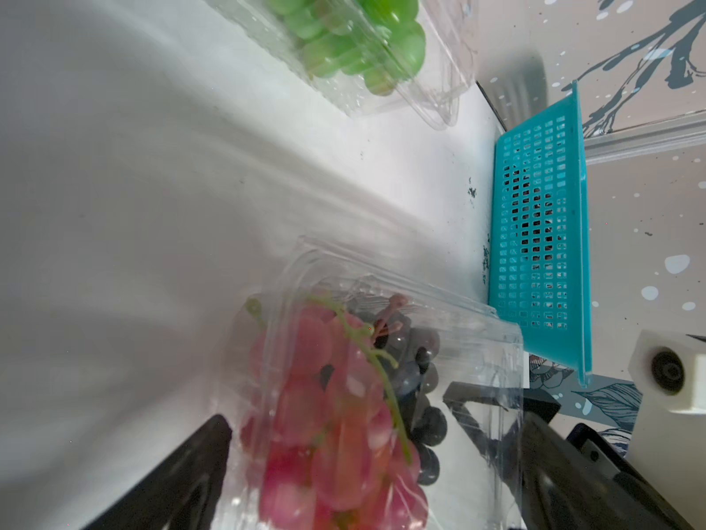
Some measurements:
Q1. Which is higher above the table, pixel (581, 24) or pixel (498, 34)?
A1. pixel (581, 24)

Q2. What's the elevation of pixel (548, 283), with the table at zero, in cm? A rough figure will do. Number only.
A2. 8

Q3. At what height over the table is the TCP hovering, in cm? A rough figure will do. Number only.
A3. 6

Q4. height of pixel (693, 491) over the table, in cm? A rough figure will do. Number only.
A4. 15

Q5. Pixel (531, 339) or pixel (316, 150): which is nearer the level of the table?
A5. pixel (316, 150)

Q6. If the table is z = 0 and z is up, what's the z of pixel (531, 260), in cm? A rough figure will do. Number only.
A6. 6

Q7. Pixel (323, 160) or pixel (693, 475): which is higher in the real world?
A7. pixel (693, 475)

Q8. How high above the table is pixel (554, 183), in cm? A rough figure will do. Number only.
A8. 8

